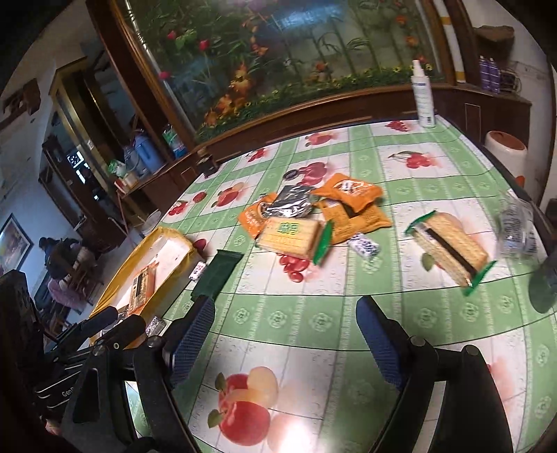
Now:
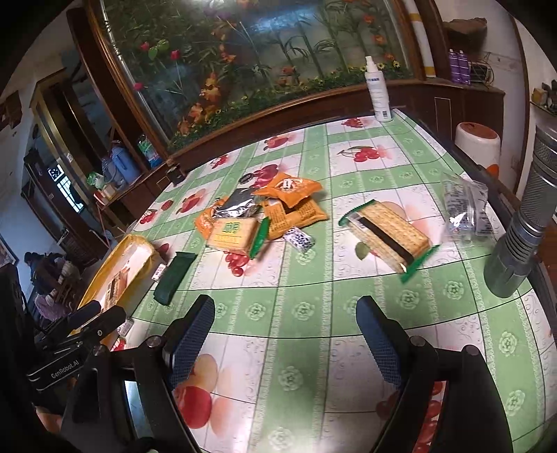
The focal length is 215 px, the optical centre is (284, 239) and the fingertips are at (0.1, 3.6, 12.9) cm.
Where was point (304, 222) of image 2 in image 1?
[368, 228]
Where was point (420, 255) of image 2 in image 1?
[481, 270]
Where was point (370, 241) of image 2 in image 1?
[437, 254]
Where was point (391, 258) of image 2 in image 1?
[457, 272]
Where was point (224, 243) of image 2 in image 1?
[280, 245]
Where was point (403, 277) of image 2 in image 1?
[467, 291]
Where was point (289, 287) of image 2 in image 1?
[356, 296]
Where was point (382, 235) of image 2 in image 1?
[449, 249]
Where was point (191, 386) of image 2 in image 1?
[244, 402]
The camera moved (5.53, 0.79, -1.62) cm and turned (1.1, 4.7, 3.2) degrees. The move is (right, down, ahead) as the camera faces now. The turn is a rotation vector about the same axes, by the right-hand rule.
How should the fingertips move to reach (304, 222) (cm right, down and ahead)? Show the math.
Same point in image 1: (368, 228)
Lens distortion: too large to triangulate
Estimated depth ≈ 27.0 cm
Right of the camera = (x - centre x) × depth / focal length = (304 - 284) × 27.0 / 215 = 2.5 cm
Down from the camera = (y - centre y) × depth / focal length = (222 - 239) × 27.0 / 215 = -2.1 cm
Offset = (right, down, depth) - fingertips = (2.5, -2.1, 27.0) - (0.1, 3.6, 12.9) = (2.4, -5.7, 14.1) cm
Between the fingers? no
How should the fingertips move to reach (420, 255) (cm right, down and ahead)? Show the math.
Same point in image 1: (481, 270)
Lens distortion: too large to triangulate
Estimated depth ≈ 17.2 cm
Right of the camera ≈ 12.8 cm
Down from the camera ≈ 1.5 cm
Offset = (right, down, depth) - fingertips = (12.8, 1.5, 17.2) - (0.1, 3.6, 12.9) = (12.7, -2.1, 4.3) cm
Between the fingers? no
